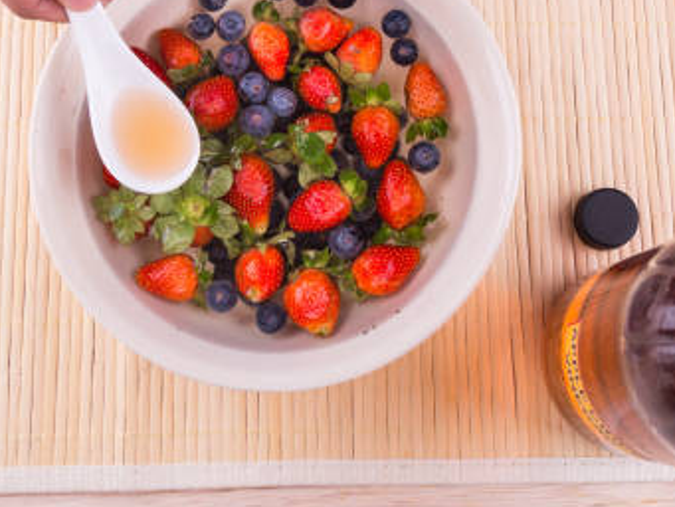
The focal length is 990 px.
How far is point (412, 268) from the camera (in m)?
0.449
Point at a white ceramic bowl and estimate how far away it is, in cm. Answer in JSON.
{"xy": [448, 189], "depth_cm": 46.0}
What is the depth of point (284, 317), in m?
0.449
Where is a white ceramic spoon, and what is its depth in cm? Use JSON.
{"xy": [129, 105], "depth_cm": 44.1}
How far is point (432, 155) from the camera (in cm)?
45.8
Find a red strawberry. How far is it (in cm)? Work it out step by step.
Position in the image: (252, 191)
Edges: (250, 153), (256, 232)
Size in the image = √((256 - 250)² + (232 - 153)²) = 79 px
Real size ≈ 3.6 cm
Depth = focal length · real size / size in the image = 990 · 3.6 / 79 = 45.1 cm
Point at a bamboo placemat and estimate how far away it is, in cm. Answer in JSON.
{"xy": [84, 403], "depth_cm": 47.5}
